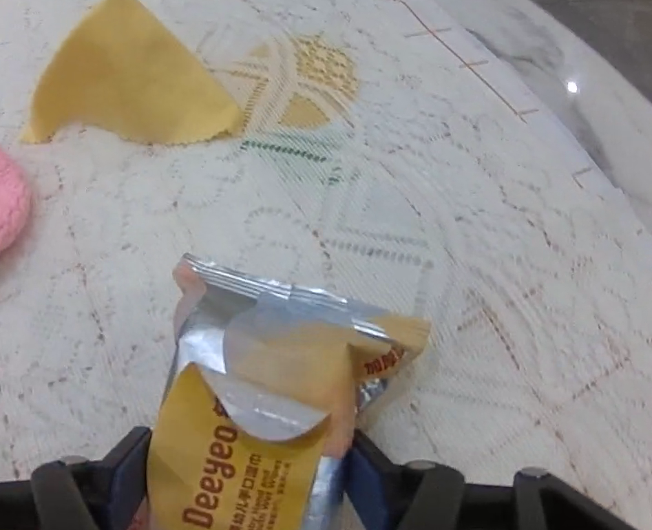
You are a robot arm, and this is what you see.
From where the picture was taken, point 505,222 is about 225mm away.
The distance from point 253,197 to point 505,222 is 113mm.
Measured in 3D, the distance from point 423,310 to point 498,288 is 36mm.
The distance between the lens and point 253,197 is 222mm.
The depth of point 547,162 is 249mm.
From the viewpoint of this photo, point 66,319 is 185mm away.
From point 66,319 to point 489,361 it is 166mm.
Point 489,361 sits 189mm from the camera.
